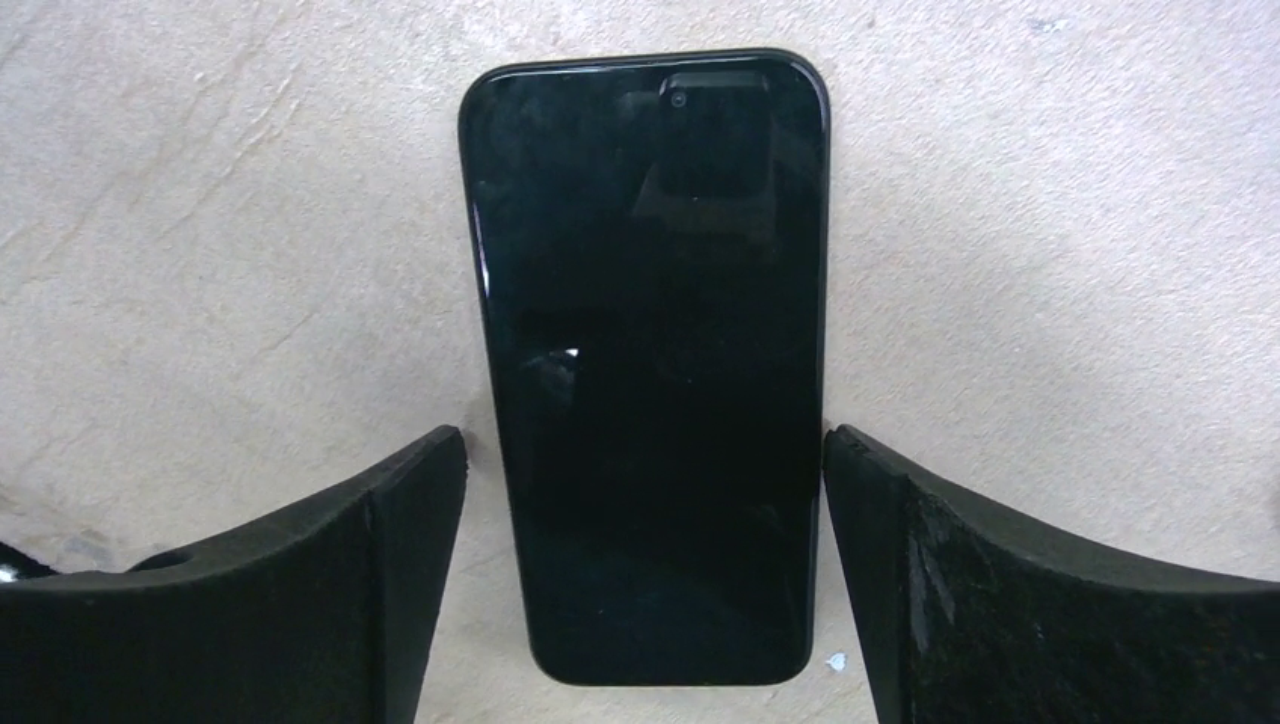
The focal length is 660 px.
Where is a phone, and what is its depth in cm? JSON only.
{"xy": [646, 159], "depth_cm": 12.6}
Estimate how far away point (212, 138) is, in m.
0.136
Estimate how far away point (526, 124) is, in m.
0.125
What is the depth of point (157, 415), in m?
0.157
